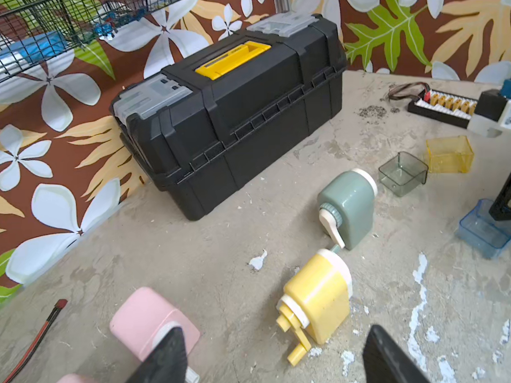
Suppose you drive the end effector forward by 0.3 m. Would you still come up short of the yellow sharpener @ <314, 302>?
No.

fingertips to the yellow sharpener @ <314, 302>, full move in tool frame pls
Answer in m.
0.034 right, then 0.132 down, then 0.131 forward

